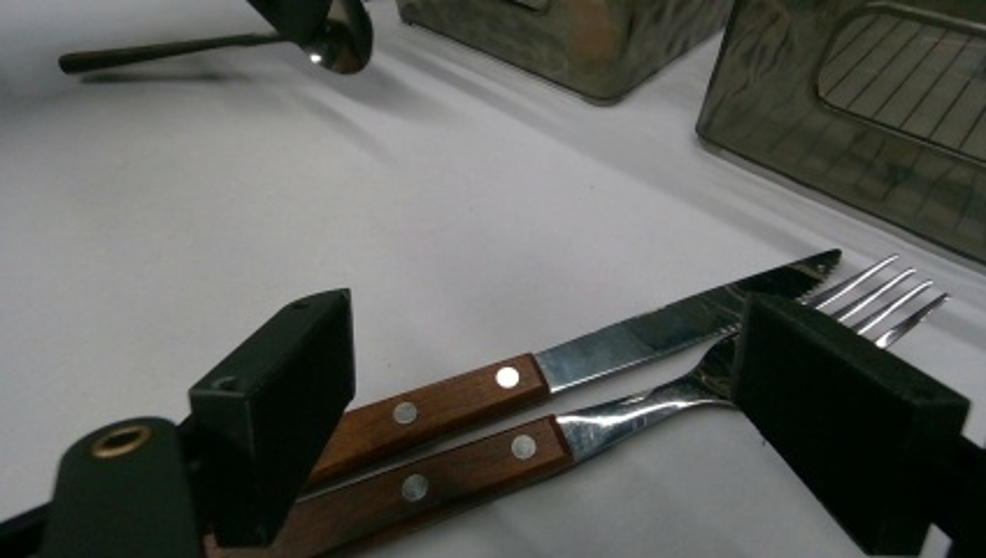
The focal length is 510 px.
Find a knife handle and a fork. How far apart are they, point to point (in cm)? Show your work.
Knife handle: at (422, 415), depth ≈ 12.5 cm
Fork: at (415, 494), depth ≈ 11.4 cm
Offset in the image plane ≈ 1.5 cm
Depth offset = 12.5 - 11.4 = 1.1 cm
Straight-line distance = √(offset in the image plane² + depth offset²) = √(1.5² + 1.1²) = 1.9 cm
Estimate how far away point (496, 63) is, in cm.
25.1
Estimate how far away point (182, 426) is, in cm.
6.0
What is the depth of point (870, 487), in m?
0.066
